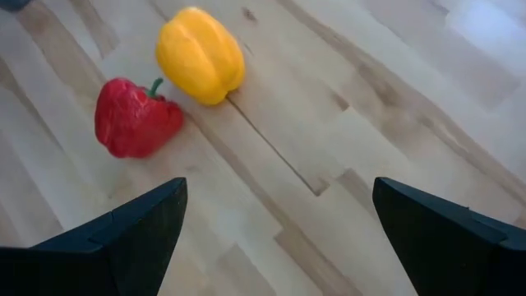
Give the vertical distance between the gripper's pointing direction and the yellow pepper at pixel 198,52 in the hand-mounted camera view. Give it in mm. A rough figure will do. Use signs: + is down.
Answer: -53
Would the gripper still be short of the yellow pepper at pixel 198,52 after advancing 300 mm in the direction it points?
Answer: no
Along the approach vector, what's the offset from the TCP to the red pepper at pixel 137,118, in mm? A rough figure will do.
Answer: 132
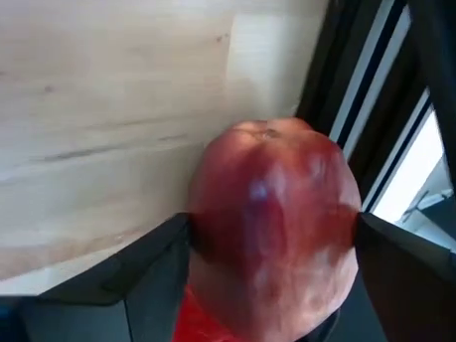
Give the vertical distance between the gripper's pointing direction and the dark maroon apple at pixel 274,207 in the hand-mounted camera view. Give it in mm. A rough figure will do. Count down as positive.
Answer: -16
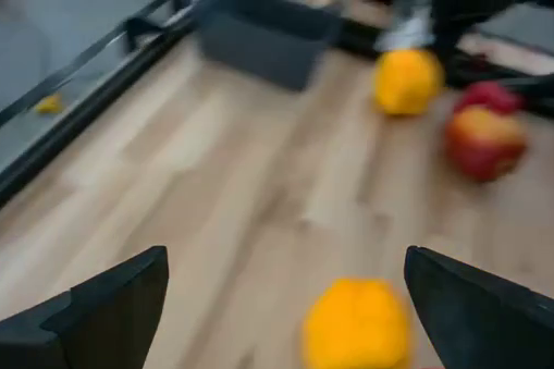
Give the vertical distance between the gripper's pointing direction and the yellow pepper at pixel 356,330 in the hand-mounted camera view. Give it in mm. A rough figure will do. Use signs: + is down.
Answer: 113
